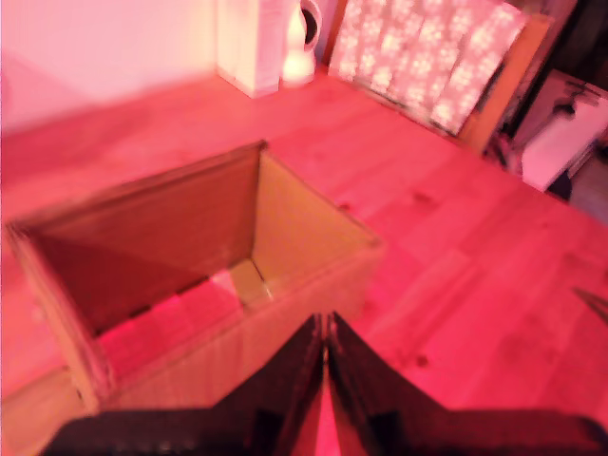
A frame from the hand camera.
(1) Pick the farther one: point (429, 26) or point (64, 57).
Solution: point (429, 26)
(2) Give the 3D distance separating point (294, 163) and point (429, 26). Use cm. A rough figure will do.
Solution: 31
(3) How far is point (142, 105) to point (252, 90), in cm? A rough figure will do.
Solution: 16
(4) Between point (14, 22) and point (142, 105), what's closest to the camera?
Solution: point (14, 22)
